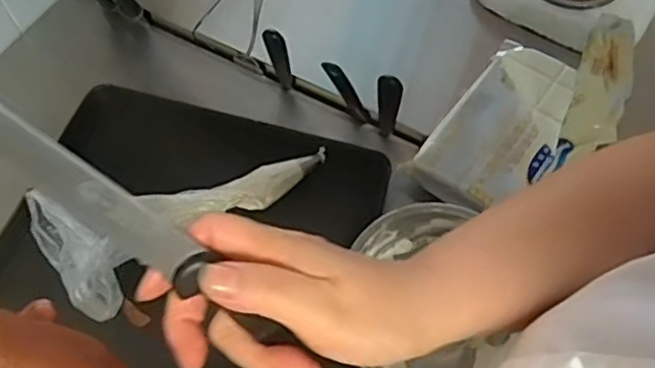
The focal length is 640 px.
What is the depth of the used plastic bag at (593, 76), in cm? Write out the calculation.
Edge pixels: (614, 15), (575, 155)
True span ≈ 16.6 cm
Span in pixels = √((614 - 575)² + (155 - 15)²) = 145 px
Distance = focal length × true span / span in pixels = 640 × 16.6 / 145 = 73.3 cm
